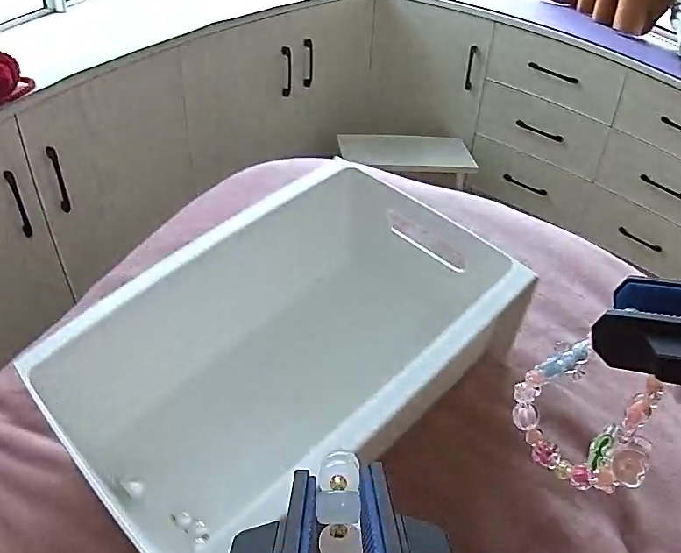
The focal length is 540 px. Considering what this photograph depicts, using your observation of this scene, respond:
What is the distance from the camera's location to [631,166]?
121.7 centimetres

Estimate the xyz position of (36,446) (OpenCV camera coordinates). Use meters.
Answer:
(-0.227, 0.120, 0.339)

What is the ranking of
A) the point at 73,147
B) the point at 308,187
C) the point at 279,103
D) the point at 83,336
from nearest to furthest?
1. the point at 83,336
2. the point at 308,187
3. the point at 73,147
4. the point at 279,103

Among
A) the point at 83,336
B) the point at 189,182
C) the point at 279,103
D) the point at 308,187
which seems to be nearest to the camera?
the point at 83,336

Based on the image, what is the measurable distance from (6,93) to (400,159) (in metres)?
0.944

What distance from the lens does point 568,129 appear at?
127.6cm

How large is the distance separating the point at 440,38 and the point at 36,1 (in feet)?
3.657

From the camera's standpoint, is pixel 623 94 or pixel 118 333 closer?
pixel 118 333

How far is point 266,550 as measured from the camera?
0.260 ft

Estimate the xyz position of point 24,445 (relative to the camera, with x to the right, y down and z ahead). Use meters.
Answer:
(-0.238, 0.120, 0.339)

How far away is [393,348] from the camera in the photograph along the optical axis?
0.415 metres

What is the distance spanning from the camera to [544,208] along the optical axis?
56.44 inches

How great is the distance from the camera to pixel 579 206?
1365 millimetres

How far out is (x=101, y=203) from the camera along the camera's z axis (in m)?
0.939

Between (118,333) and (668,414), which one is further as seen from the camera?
(668,414)

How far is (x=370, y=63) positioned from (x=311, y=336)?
128.9 centimetres

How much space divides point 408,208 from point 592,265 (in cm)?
20.9

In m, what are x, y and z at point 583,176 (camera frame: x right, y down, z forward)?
(0.641, -0.280, 1.315)

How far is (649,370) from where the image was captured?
0.135 metres

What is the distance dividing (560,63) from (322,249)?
1.066 m

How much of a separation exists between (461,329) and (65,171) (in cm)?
79.4

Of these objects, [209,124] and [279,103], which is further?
[279,103]

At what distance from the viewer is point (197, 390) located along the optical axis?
1.272ft
